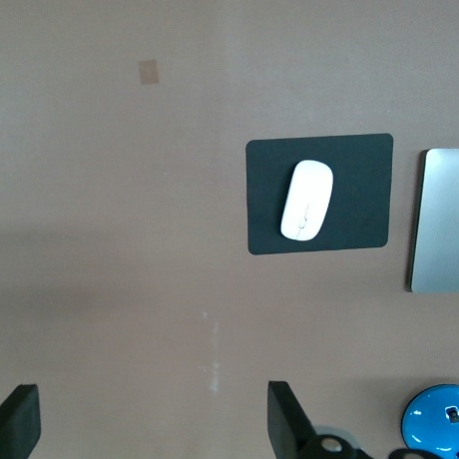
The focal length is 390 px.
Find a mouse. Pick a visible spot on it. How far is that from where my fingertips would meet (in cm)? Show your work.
Where the fingertips would meet: at (155, 390), depth ~ 16.4 cm
Mouse: at (308, 199), depth ~ 52.8 cm
Ahead = object depth - fingertip depth = 52.8 - 16.4 = 36.4 cm
Right of the fingertips ~ 18.7 cm
Down from the fingertips ~ -12.3 cm
Straight-line distance = sqrt(ahead**2 + right**2 + down**2) = sqrt(36.4**2 + 18.7**2 + (-12.3)**2) = 42.7 cm
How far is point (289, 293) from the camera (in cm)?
57.8
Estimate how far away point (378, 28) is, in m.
0.504
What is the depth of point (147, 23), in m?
0.494
